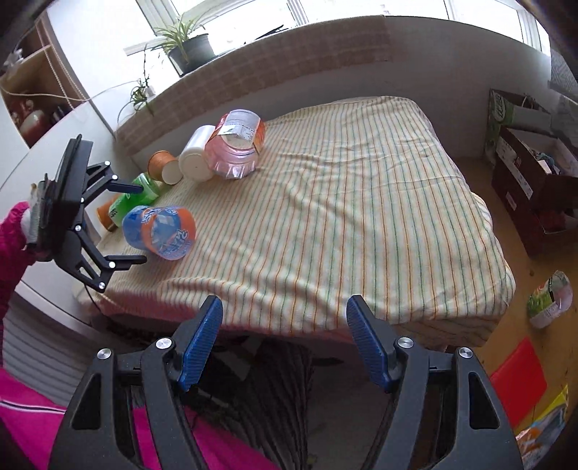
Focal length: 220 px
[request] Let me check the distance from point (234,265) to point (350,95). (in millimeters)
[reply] Approximately 489 millimetres.
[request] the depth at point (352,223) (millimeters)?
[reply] Approximately 195 millimetres.
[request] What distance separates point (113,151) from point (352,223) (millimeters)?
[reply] Approximately 882 millimetres.
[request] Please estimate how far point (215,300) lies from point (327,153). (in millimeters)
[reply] Approximately 240 millimetres.
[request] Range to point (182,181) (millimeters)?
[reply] Approximately 410 millimetres.
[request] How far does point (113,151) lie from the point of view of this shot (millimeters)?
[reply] Approximately 609 millimetres.
